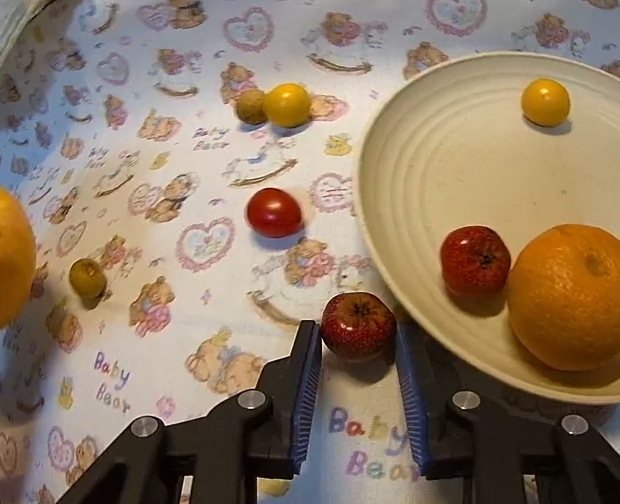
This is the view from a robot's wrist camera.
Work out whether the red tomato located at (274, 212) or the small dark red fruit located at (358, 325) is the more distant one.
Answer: The red tomato.
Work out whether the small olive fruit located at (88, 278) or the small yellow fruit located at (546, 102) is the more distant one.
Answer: The small olive fruit.
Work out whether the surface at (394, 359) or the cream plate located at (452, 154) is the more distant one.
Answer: The cream plate located at (452, 154).
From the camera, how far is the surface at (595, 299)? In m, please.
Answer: About 0.077 m.
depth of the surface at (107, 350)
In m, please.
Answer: About 0.168 m.
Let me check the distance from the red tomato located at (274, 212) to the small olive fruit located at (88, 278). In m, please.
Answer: About 0.117 m.
